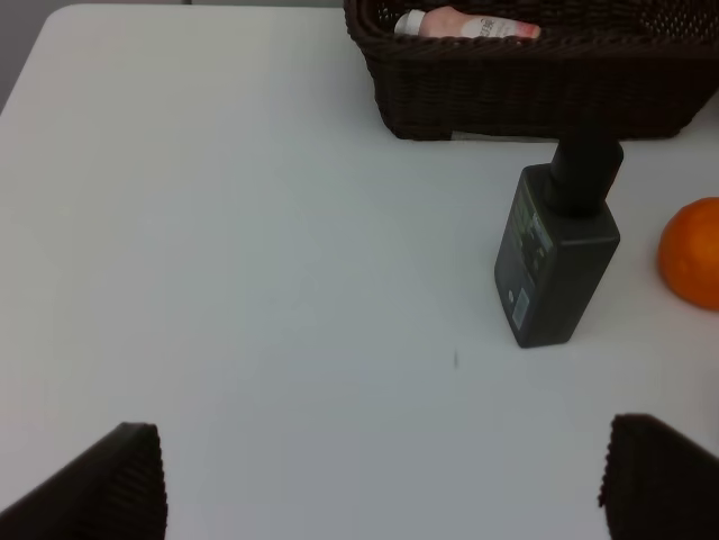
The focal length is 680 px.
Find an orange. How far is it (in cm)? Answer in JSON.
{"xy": [690, 239], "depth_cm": 44.0}
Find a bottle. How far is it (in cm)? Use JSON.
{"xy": [560, 241], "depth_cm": 35.5}
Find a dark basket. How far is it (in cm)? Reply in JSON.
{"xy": [627, 64], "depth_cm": 46.5}
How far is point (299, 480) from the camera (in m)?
0.38
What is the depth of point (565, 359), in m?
0.43
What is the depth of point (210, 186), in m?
0.53
